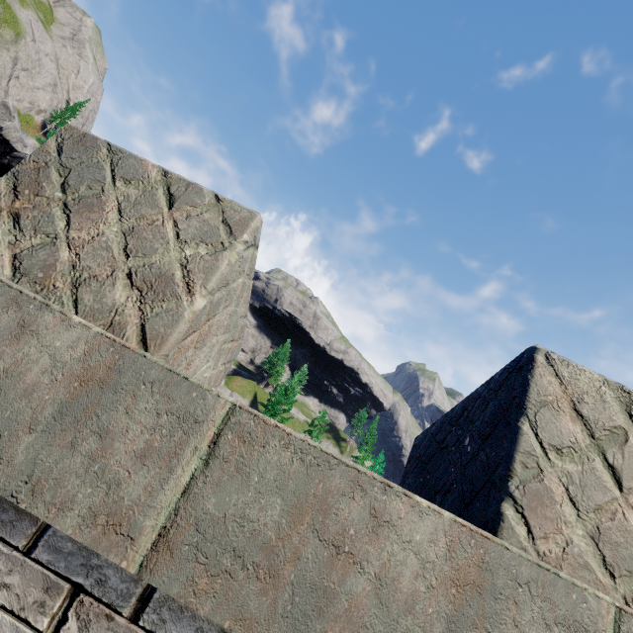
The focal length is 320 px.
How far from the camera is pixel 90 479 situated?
0.96 meters

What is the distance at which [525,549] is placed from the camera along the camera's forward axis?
4.34ft

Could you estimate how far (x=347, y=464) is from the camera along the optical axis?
1.04 metres

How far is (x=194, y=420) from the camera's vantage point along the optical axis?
3.42 ft

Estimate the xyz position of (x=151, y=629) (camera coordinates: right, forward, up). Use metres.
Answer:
(-0.46, 0.89, -0.88)

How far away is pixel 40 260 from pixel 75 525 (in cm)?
129

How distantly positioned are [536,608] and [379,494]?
555mm

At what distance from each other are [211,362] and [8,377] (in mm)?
1137

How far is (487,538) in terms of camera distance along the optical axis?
1007 mm

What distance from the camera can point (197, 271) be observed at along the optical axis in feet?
5.36

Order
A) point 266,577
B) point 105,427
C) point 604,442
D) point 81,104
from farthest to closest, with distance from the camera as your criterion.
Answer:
point 81,104 > point 604,442 > point 105,427 > point 266,577

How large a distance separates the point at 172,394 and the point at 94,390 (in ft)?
0.82

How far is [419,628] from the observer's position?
2.97 feet

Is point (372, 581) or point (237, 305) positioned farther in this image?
point (237, 305)

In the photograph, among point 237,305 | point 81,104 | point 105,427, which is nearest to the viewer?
point 105,427

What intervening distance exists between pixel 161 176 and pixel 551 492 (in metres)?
2.55

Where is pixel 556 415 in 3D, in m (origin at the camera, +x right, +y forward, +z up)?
(1.17, 1.54, -0.49)

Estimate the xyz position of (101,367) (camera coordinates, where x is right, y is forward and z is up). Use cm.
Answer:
(-73, 107, -17)

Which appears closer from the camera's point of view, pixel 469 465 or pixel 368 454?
pixel 469 465

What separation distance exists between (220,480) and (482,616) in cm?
87

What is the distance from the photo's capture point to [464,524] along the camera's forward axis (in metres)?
1.02

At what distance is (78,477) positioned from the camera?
954 mm
